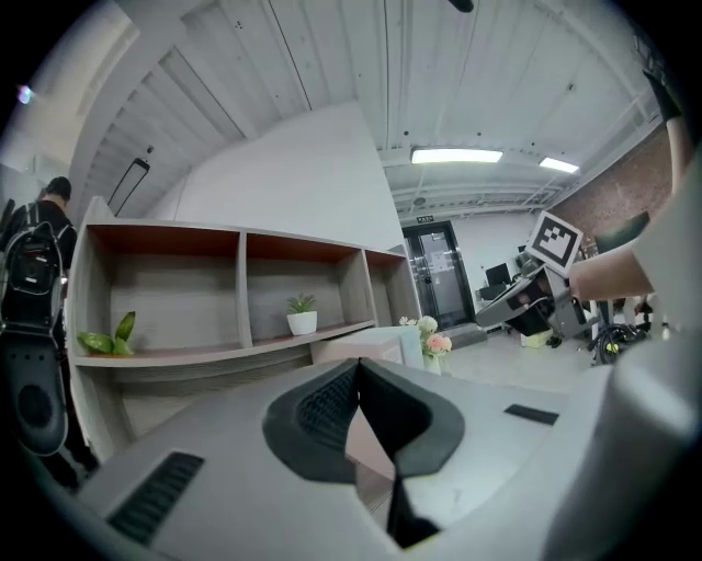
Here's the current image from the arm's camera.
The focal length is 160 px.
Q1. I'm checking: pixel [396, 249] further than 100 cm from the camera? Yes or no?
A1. no

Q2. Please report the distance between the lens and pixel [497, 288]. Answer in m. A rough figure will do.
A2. 2.26

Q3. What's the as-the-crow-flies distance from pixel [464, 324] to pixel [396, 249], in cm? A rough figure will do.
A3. 329

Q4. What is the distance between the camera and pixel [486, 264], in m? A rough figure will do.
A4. 3.00

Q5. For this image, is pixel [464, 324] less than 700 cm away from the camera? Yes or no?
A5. yes

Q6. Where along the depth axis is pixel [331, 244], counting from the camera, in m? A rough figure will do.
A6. 0.40

